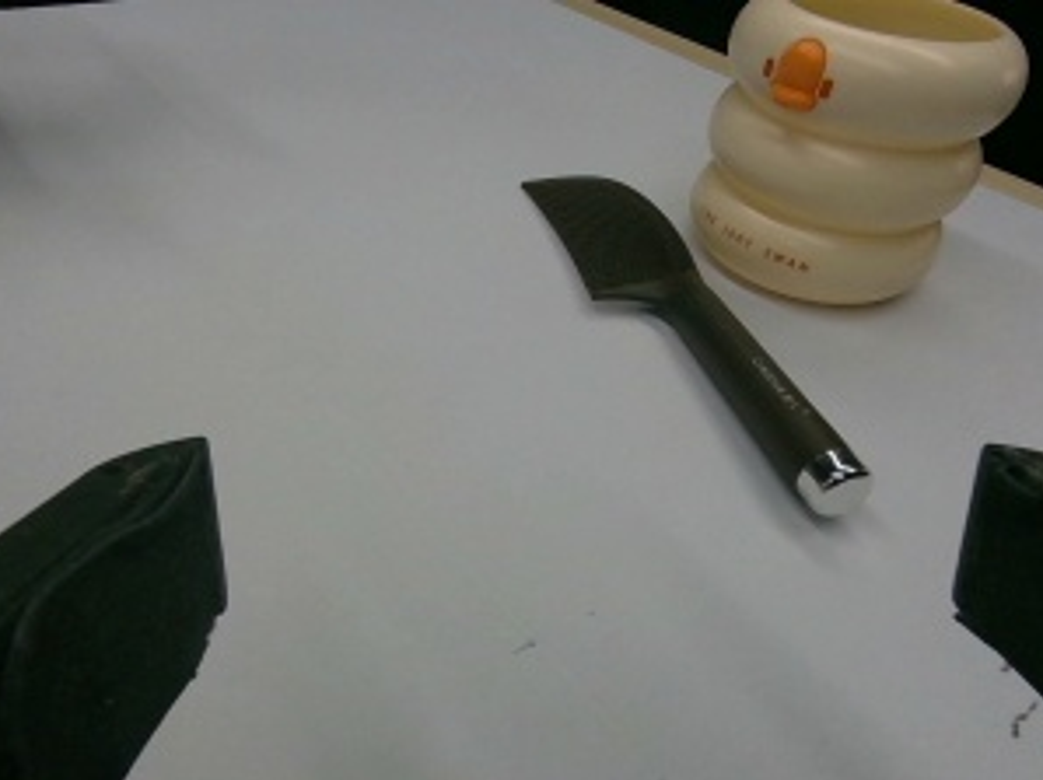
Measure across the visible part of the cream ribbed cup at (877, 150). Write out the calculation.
True size ≈ 9.7 cm
Edges: (715, 111), (977, 175)
Apparent size = √((977 - 715)² + (175 - 111)²) = 270 px
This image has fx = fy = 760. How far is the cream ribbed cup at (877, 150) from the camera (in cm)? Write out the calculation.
Depth = focal length · true size / apparent size = 760 · 9.7 / 270 = 27.3 cm
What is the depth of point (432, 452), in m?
0.23
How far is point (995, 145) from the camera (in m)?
1.55
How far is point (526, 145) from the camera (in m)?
0.39
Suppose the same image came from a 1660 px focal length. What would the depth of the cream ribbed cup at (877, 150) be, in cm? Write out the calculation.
Depth = focal length · true size / apparent size = 1660 · 9.7 / 270 = 59.6 cm
